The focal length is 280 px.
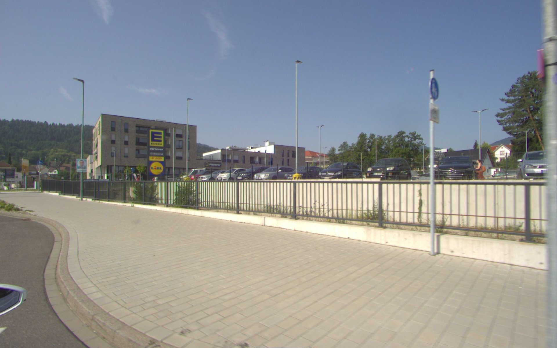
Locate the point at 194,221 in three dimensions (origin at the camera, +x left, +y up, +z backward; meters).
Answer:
(2.76, -1.33, -9.28)

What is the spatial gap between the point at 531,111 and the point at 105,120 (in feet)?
318

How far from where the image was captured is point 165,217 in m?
10.5

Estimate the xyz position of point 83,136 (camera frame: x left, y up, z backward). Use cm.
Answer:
(1351, 287, -1970)

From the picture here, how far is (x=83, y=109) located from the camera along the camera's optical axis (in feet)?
64.7

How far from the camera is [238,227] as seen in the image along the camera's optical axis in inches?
322

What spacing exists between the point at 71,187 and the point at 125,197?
35.1ft

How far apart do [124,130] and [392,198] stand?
75.1 meters

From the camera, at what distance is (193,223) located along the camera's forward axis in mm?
8948

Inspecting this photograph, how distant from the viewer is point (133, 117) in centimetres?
7442

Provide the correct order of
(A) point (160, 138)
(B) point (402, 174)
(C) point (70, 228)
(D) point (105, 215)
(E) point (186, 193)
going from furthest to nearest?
(A) point (160, 138) → (E) point (186, 193) → (B) point (402, 174) → (D) point (105, 215) → (C) point (70, 228)

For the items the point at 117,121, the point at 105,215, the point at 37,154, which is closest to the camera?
the point at 105,215

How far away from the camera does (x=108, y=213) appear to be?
11625 mm

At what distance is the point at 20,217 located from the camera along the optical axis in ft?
35.6

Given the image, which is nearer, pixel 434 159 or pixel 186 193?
pixel 434 159

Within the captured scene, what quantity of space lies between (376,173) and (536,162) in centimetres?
699

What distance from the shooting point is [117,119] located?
72323mm

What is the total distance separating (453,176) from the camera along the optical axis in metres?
13.9

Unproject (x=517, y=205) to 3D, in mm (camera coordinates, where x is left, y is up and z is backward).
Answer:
(-9670, -1003, -11518)

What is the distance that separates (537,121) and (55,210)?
3214 inches

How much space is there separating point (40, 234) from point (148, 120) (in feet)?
251

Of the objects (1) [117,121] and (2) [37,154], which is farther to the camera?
(1) [117,121]
